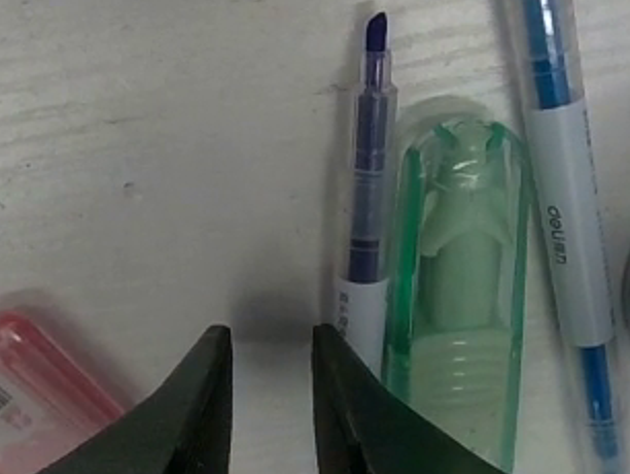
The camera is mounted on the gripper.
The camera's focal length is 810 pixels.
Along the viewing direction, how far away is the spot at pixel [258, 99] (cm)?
Looks like 13.6 cm.
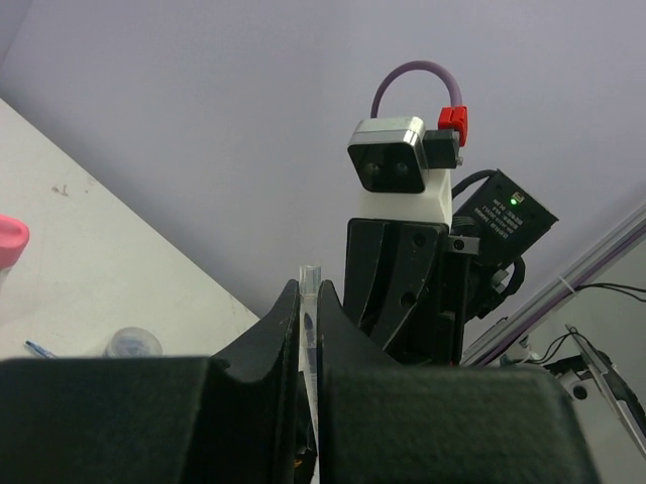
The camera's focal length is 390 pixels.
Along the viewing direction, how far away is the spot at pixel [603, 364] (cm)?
Looks like 68.0 cm.
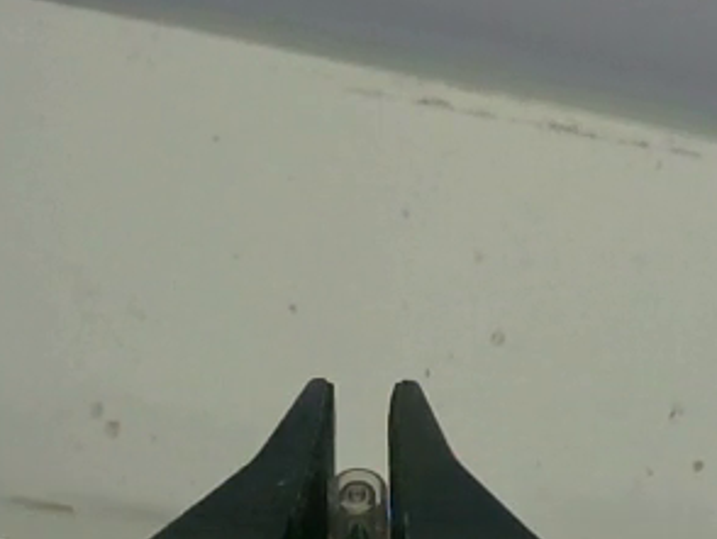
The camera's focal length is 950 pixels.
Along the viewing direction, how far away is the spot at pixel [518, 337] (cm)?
Looks like 45.6 cm.
